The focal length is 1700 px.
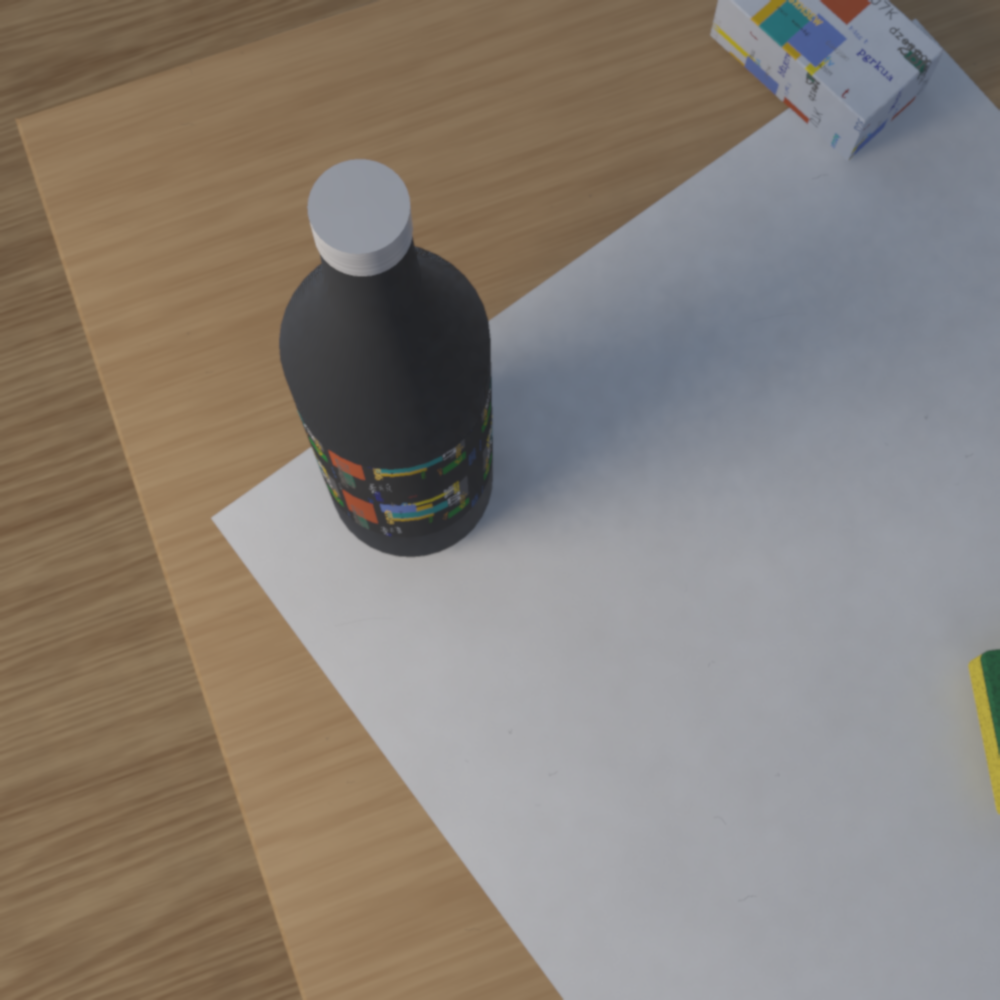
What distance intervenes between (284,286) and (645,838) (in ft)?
1.013

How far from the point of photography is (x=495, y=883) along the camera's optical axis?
74.4cm

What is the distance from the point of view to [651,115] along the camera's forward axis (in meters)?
0.837

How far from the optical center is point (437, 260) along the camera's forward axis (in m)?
0.599

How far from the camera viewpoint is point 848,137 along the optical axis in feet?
2.663

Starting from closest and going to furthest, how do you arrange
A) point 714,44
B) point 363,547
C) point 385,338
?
point 385,338 < point 363,547 < point 714,44

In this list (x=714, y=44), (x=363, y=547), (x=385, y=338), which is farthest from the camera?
(x=714, y=44)

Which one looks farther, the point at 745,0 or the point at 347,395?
the point at 745,0

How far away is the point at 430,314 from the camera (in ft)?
1.858

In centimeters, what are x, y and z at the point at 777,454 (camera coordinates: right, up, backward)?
(12.9, 2.1, -79.3)

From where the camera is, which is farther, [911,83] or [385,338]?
[911,83]

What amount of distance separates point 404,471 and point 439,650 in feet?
0.501

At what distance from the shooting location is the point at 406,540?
747 millimetres

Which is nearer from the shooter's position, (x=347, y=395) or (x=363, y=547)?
(x=347, y=395)

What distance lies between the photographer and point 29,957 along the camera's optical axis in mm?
1360

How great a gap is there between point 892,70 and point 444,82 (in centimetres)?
21.6

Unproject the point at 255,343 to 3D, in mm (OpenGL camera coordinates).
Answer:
(-116, 74, -807)

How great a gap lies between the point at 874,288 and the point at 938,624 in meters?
0.164

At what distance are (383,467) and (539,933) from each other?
0.768ft

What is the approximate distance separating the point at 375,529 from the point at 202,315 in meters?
0.153

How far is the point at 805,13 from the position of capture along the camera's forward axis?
0.804m

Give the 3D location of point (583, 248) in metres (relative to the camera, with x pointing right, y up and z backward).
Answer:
(0.040, 0.121, -0.820)

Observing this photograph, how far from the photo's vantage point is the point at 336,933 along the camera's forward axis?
0.739 metres
